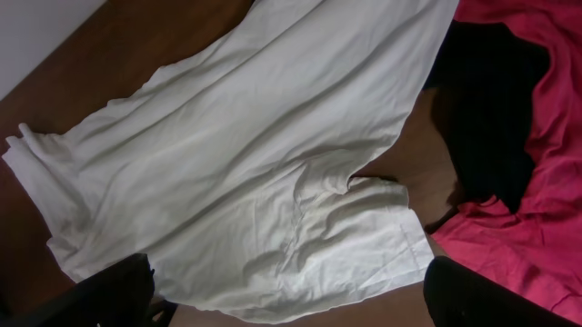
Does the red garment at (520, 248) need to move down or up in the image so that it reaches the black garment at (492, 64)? up
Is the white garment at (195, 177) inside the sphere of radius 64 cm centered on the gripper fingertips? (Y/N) Y
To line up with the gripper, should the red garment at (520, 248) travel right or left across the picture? left
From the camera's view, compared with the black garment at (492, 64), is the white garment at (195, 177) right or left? left
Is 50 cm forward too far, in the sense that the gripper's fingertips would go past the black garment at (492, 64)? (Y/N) Y
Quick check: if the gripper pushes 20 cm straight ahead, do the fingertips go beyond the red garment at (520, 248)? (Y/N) Y
